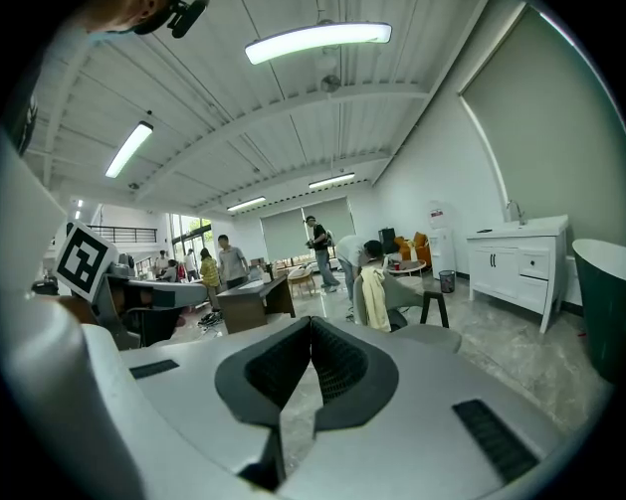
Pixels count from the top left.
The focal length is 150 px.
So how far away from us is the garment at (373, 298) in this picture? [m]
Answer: 0.80 m
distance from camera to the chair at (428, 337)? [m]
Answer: 0.57 m
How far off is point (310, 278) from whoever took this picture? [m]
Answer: 3.07 m
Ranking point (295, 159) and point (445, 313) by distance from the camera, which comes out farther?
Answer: point (295, 159)
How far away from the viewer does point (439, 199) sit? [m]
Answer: 1.99 m
